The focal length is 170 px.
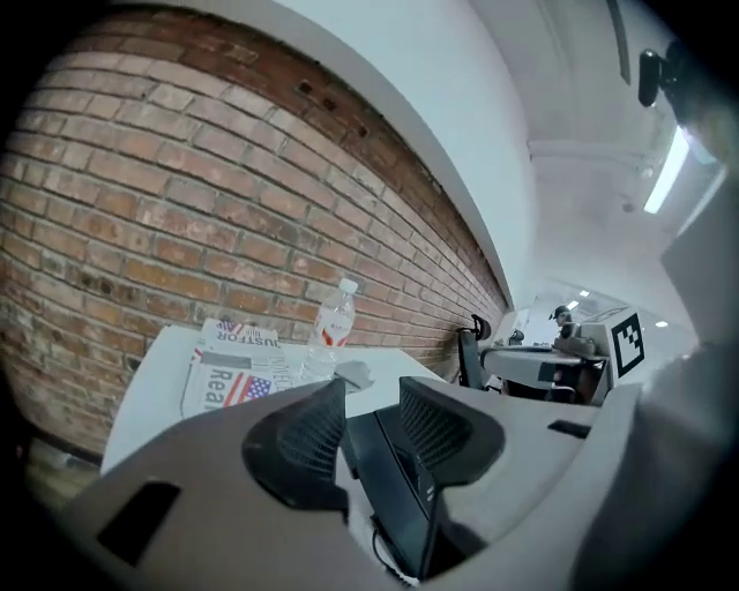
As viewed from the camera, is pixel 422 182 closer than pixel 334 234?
No

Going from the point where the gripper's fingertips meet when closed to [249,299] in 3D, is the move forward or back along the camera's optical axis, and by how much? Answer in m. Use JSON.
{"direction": "forward", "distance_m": 0.252}

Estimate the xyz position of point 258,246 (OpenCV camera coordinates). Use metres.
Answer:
(-0.251, -0.105, 0.342)

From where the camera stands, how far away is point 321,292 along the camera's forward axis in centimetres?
47.2

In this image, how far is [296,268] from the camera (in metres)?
0.411

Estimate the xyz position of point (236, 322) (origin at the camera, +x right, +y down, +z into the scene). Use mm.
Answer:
(-321, 69, 353)

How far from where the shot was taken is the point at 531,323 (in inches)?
103.58

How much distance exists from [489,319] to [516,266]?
73.0cm

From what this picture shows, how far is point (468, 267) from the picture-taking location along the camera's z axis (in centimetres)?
100.0

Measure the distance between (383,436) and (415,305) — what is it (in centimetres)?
62.6

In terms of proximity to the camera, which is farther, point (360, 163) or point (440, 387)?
point (360, 163)

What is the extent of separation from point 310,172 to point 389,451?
53.7 centimetres

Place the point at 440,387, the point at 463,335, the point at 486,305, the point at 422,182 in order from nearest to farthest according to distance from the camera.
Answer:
1. the point at 440,387
2. the point at 422,182
3. the point at 463,335
4. the point at 486,305

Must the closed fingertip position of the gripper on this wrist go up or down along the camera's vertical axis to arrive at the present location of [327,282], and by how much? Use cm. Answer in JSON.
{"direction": "up", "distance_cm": 8.5}

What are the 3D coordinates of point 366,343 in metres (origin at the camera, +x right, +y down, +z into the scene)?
(-0.017, 0.187, 0.639)

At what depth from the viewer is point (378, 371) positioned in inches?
19.84

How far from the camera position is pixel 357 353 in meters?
0.569

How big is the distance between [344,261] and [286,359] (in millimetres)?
301

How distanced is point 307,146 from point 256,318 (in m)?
0.435

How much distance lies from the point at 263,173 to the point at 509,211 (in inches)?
47.60

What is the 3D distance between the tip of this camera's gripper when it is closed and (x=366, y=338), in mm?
535

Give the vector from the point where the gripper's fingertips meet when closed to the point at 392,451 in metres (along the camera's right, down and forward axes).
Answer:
(0.016, 0.128, 0.048)

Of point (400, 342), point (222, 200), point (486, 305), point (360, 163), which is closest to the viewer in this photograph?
point (222, 200)

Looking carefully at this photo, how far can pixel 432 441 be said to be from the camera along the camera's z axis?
2.40 inches

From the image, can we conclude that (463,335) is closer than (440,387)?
No

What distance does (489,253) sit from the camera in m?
0.960

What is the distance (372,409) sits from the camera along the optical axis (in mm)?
323
